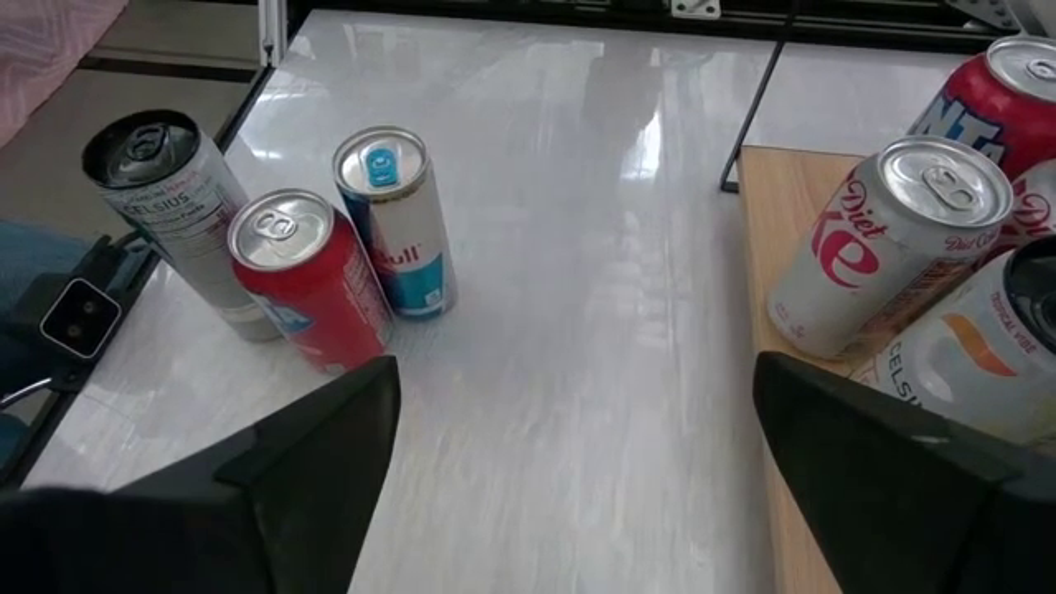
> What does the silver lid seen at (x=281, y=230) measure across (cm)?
5.1cm
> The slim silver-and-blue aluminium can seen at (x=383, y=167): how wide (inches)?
1.8in
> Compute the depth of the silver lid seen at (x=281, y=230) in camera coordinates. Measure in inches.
10.6in
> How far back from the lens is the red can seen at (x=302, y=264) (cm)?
26.1cm
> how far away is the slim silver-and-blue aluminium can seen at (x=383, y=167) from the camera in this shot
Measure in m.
0.277m
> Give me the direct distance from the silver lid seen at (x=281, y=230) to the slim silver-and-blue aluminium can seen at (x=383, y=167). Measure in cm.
6.0cm
